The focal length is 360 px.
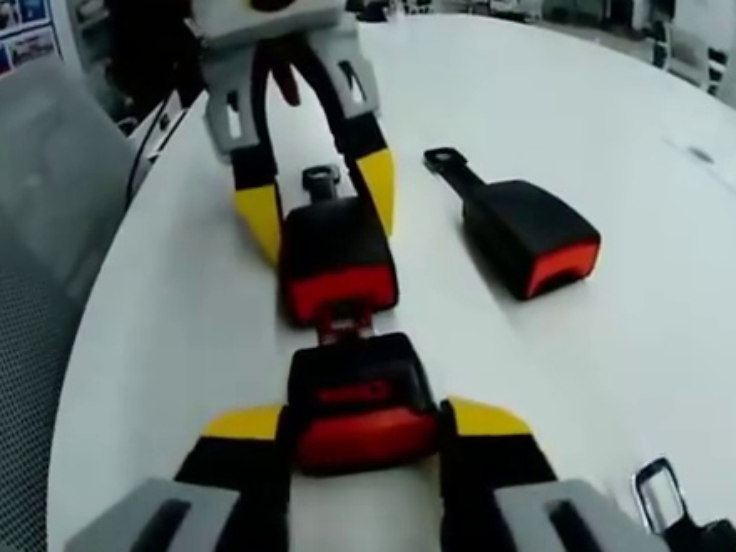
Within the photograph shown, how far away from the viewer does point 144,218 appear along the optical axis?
244 mm

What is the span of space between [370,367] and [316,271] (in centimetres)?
4.6

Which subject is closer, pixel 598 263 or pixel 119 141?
pixel 598 263

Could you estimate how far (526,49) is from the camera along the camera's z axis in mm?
604

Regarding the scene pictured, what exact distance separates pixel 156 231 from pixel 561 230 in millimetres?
260

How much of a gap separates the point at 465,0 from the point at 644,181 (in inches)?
217.19

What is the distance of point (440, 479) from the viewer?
3.92 inches

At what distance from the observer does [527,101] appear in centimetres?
35.2

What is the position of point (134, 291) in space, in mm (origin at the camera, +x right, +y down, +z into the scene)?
(-143, 12, 184)

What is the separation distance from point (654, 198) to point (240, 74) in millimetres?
304

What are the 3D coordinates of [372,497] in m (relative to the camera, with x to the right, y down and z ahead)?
(0.002, 0.077, 0.105)

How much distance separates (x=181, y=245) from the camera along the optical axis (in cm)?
21.2

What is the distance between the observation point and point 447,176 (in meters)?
0.234

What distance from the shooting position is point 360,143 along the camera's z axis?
0.180 meters

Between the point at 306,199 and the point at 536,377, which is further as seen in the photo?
the point at 306,199

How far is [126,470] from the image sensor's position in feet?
0.354

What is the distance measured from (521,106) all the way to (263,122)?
30.3cm

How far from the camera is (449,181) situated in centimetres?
23.2

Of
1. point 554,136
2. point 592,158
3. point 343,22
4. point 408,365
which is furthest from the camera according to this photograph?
point 554,136

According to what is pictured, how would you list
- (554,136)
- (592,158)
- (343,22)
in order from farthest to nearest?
1. (554,136)
2. (592,158)
3. (343,22)

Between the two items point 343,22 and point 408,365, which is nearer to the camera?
point 408,365

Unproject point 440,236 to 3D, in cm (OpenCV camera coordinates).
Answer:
(4.1, -2.2, 19.5)

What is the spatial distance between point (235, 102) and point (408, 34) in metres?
0.858
